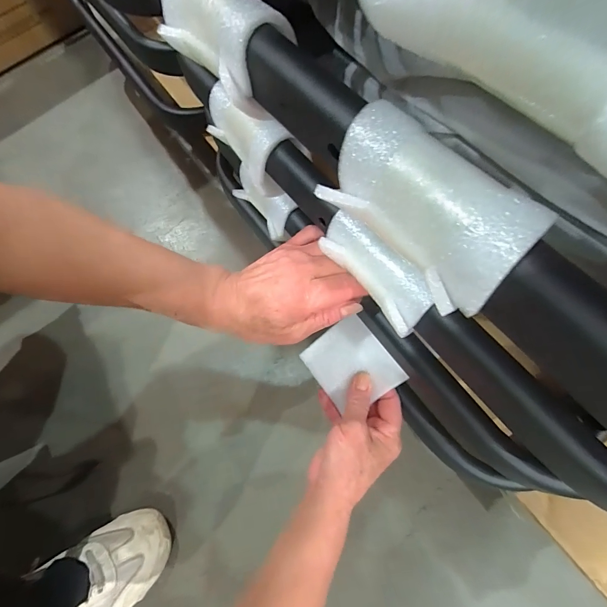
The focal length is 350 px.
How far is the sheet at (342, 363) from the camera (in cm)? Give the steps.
Opposite edges: (327, 330), (377, 399)
Physical size ≈ 8.2 cm
Size in pixels = √((377 − 327)² + (399 − 330)²) = 85 px
Distance = focal length × physical size / size in pixels = 350 × 8.2 / 85 = 33.8 cm
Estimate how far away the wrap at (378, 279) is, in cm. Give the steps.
Opposite edges: (332, 218), (422, 316)
Physical size ≈ 8.0 cm
Size in pixels = √((422 − 332)² + (316 − 218)²) = 133 px
Distance = focal length × physical size / size in pixels = 350 × 8.0 / 133 = 21.1 cm
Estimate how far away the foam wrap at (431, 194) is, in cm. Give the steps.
Opposite edges: (348, 128), (513, 267)
Physical size ≈ 8.1 cm
Size in pixels = √((513 − 348)² + (267 − 128)²) = 216 px
Distance = focal length × physical size / size in pixels = 350 × 8.1 / 216 = 13.1 cm
